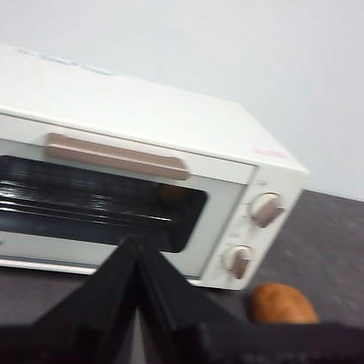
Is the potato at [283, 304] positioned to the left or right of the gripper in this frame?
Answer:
Hmm, right.
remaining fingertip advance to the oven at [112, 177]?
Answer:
Around 25.9 centimetres forward.
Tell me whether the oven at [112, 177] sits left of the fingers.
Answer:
yes
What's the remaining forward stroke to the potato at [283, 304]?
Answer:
Approx. 26.9 centimetres.
